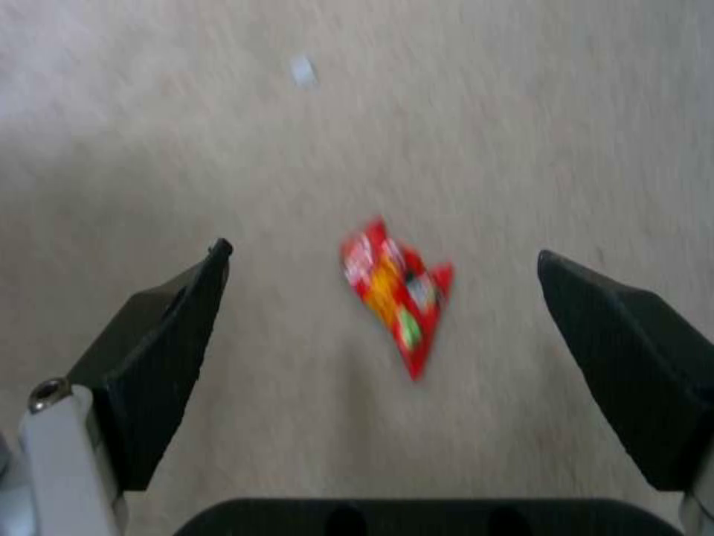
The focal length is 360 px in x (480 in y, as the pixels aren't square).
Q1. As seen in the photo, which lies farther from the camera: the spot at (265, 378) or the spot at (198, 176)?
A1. spot at (198, 176)

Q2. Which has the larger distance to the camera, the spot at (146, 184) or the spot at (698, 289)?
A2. spot at (146, 184)

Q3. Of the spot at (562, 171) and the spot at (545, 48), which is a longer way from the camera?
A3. spot at (545, 48)

